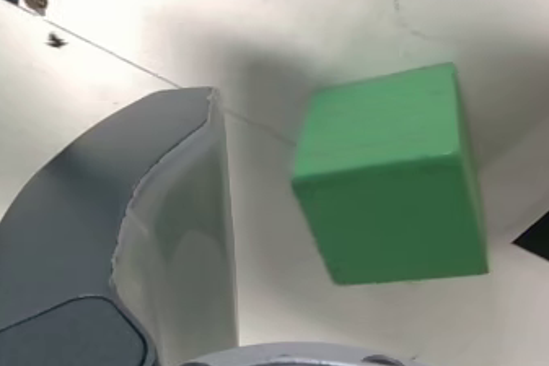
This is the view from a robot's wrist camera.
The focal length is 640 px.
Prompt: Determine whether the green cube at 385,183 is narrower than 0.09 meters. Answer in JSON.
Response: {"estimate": true}

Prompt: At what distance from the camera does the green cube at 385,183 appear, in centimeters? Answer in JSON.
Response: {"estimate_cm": 14.6}

